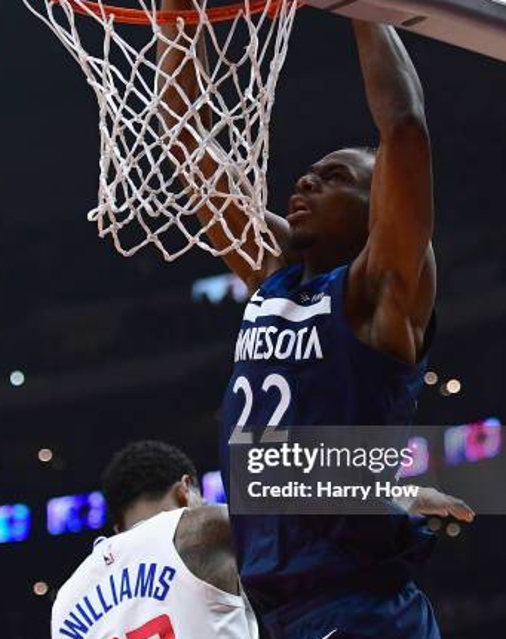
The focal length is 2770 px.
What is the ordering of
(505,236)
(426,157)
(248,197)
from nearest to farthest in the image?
(426,157) → (248,197) → (505,236)

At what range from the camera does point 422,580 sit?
38.1 ft

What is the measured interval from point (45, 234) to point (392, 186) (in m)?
8.67

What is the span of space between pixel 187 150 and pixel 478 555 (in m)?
5.32

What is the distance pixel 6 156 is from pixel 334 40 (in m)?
1.84

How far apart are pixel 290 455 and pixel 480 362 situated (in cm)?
666

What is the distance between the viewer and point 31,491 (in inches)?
504

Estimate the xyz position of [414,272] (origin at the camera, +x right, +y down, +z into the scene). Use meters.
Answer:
(0.29, -0.08, 4.92)

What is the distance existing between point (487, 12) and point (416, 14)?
16 cm

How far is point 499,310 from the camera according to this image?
11.7 metres

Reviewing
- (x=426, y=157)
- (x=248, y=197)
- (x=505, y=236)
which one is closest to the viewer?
(x=426, y=157)

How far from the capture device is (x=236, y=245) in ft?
18.8

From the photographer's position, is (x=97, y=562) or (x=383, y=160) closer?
(x=383, y=160)

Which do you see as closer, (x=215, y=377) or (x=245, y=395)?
(x=245, y=395)

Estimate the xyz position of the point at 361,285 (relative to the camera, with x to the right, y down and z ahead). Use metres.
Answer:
(0.20, -0.06, 5.05)

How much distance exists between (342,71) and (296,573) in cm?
819

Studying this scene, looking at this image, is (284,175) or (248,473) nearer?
(248,473)

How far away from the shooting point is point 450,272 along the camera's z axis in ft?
39.2

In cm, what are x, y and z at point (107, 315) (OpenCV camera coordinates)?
(-69, -2, 1318)

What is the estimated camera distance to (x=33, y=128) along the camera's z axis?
44.9 ft

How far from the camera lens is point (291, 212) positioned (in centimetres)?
550

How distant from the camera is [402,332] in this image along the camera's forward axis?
16.4 feet

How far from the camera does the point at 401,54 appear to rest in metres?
4.96
